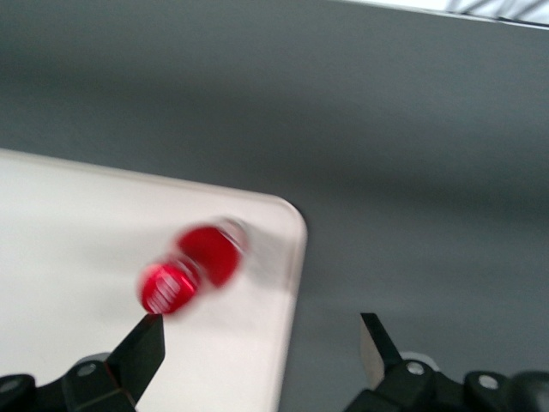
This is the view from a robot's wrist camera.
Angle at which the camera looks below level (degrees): 88
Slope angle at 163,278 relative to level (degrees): 5
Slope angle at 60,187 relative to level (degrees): 0
